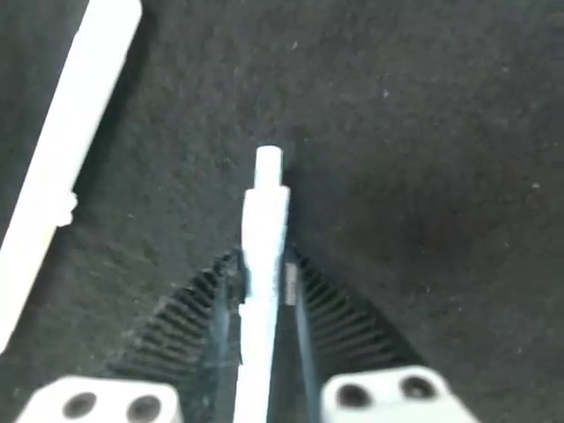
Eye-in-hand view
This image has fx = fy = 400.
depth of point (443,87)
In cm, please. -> Around 11.5 centimeters.
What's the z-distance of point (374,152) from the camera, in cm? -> Around 12.3 centimeters.
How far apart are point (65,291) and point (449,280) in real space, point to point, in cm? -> Around 13.9 centimeters.
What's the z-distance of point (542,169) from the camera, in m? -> Around 0.123 meters.
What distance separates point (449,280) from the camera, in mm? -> Around 141 millimeters.
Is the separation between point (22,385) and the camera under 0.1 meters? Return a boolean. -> False
